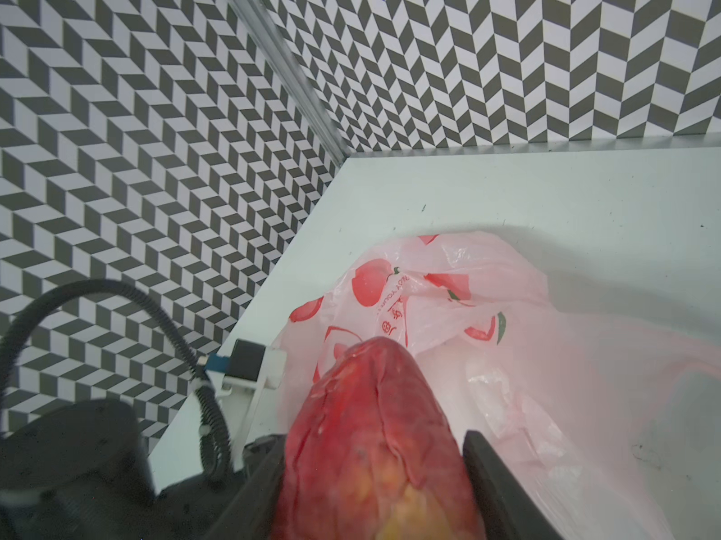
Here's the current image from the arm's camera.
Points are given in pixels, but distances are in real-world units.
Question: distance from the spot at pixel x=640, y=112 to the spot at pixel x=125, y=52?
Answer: About 61.4 cm

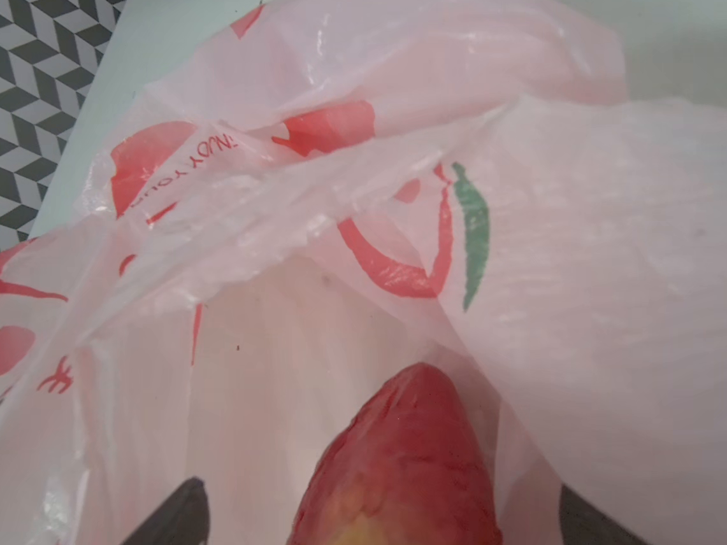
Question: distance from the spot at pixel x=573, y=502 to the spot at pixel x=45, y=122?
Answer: About 54.7 cm

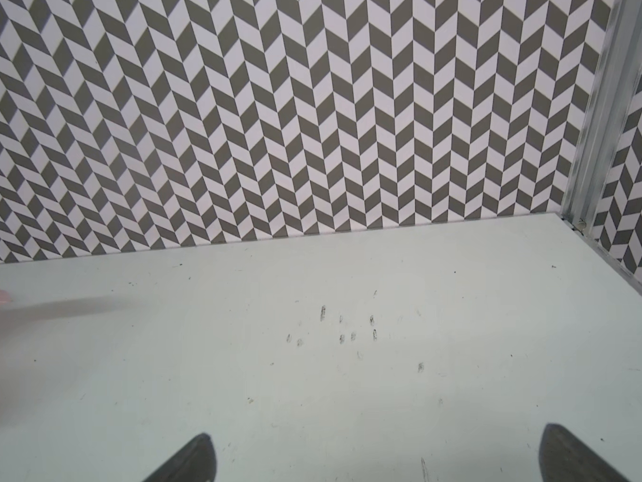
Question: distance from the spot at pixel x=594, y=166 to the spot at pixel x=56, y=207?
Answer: About 74.2 cm

